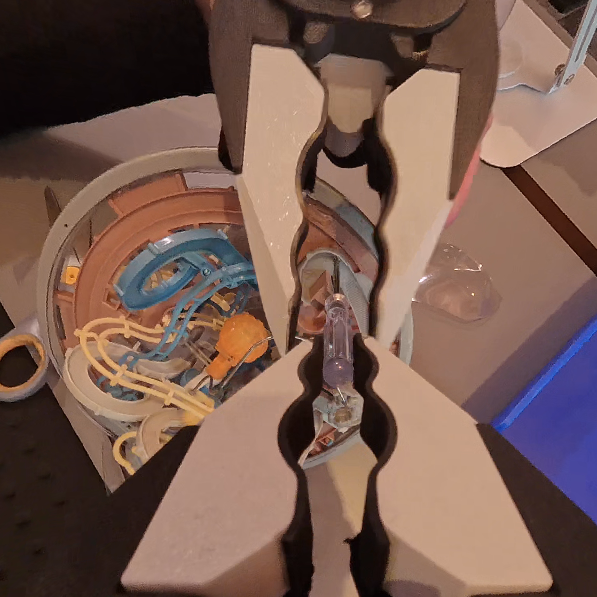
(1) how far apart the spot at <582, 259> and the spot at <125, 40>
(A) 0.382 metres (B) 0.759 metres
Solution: A
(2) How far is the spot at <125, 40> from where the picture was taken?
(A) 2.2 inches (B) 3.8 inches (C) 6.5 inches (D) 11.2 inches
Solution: D
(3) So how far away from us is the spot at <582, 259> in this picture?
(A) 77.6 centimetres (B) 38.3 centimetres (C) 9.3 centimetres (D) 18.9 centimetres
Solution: B
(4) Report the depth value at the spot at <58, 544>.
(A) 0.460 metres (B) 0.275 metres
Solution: B
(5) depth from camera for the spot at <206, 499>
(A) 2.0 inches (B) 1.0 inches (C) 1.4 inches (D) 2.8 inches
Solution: D
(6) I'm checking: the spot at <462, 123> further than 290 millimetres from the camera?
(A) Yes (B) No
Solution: B
